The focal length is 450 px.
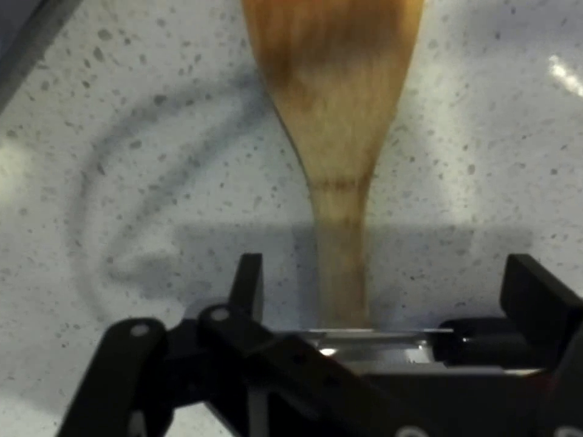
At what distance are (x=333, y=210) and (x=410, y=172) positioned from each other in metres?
0.034

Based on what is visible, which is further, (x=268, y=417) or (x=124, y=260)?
(x=124, y=260)

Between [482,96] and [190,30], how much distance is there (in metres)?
0.105

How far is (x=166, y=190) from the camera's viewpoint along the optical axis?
0.174 meters

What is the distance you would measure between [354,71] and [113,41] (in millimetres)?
80

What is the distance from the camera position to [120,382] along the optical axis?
0.293 feet

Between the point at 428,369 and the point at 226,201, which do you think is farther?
the point at 226,201

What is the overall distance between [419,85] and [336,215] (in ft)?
0.189

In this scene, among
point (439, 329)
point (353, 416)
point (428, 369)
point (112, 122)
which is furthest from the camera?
point (439, 329)

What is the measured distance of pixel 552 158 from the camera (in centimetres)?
17.8

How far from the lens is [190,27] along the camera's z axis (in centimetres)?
14.5

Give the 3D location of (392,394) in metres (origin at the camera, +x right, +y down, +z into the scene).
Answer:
(0.020, 0.034, 0.086)

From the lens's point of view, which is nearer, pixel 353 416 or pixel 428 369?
pixel 353 416

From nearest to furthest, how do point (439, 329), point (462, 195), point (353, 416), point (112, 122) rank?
point (353, 416) → point (112, 122) → point (462, 195) → point (439, 329)

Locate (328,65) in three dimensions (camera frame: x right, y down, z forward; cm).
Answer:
(1.2, -5.1, 14.9)

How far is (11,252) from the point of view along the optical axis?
183 mm

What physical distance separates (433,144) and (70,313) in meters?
0.173

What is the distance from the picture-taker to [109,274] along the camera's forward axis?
192 millimetres

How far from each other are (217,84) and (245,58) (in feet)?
0.044

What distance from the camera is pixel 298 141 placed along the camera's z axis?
0.532 ft

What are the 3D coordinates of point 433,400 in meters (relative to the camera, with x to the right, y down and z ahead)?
(0.028, 0.035, 0.086)

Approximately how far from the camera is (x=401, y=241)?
194mm

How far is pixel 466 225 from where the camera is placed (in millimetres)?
192
